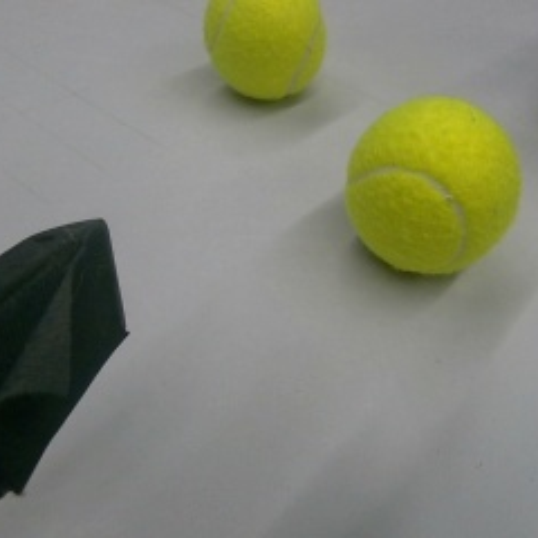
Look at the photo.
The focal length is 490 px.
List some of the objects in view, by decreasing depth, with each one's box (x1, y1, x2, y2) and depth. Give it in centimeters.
1. yellow tennis ball: [204, 0, 327, 101]; 24.0 cm
2. yellow tennis ball: [345, 96, 522, 273]; 15.7 cm

